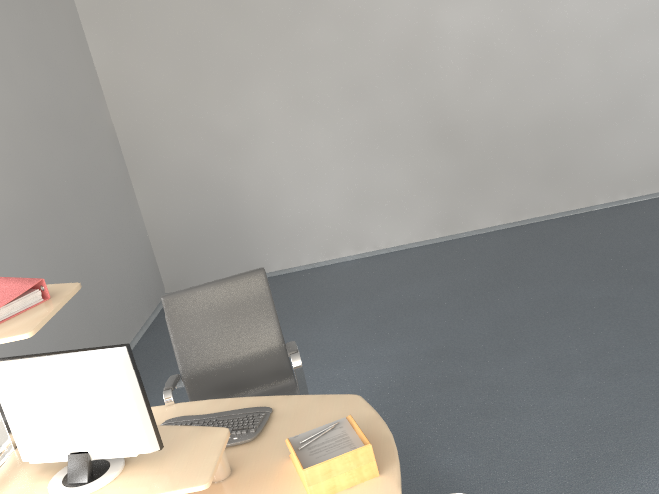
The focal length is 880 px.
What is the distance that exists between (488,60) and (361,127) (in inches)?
44.1

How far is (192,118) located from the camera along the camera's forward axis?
23.2 feet

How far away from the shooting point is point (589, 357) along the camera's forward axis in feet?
15.5

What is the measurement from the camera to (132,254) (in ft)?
23.0

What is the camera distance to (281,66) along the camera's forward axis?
6.86 m

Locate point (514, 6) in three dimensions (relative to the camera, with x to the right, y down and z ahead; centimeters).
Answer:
(140, -182, 654)

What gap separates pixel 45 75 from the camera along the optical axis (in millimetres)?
6124

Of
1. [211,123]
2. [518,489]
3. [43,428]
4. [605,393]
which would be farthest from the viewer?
[211,123]

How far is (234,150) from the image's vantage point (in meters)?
7.11

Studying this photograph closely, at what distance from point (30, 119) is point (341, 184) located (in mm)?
2431

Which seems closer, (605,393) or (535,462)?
(535,462)

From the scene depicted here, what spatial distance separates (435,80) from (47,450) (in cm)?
461

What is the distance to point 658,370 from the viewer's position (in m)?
4.40

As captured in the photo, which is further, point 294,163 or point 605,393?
point 294,163

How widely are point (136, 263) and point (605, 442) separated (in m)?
4.22

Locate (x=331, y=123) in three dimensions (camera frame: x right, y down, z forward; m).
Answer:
(0.02, -0.98, 6.97)

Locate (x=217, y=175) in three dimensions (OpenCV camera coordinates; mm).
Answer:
(-896, -577, 7191)

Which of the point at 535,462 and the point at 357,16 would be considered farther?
the point at 357,16

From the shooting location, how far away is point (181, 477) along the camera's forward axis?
110 inches

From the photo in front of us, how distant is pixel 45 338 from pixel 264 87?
8.56 ft

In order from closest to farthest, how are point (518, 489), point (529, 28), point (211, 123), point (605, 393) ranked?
point (518, 489) < point (605, 393) < point (529, 28) < point (211, 123)

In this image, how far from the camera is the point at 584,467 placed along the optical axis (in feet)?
12.5

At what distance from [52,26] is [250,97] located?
4.99 ft
